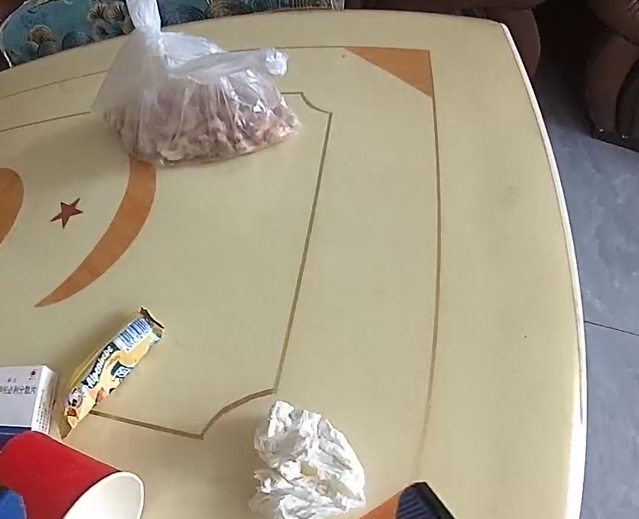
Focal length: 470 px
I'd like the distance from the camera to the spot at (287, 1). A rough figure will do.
89 centimetres

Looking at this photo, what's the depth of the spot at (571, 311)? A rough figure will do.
31 centimetres

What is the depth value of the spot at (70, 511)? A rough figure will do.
19 centimetres

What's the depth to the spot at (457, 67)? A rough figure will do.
49 centimetres

